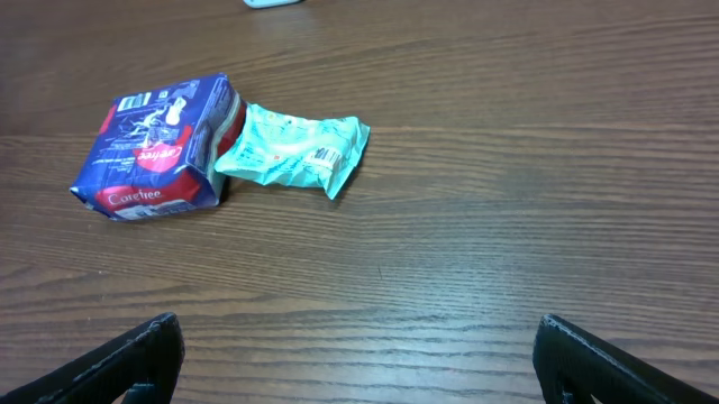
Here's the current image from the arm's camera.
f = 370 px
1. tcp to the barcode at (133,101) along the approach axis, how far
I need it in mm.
Around 283 millimeters forward.
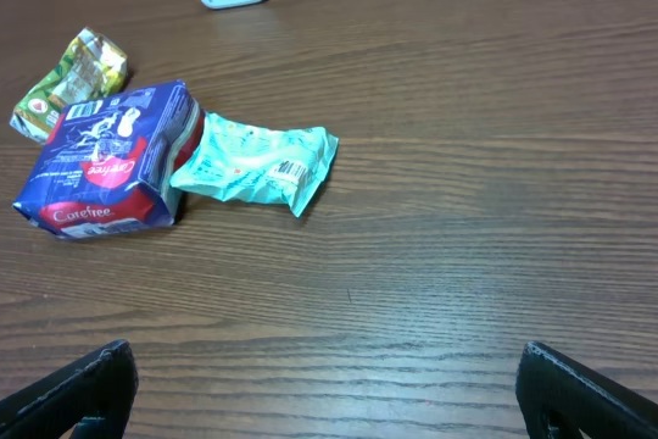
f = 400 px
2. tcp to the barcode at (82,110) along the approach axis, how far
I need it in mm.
Around 283 millimeters forward.
